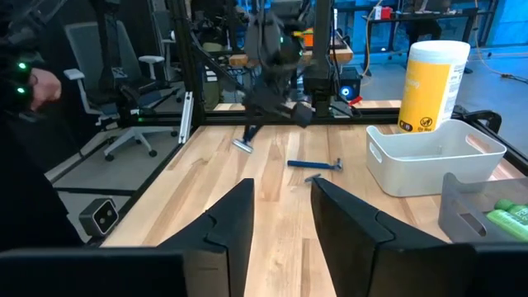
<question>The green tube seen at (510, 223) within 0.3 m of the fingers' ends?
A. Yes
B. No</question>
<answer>B. No</answer>
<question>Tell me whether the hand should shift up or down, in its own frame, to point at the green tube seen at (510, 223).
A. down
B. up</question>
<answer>A. down</answer>
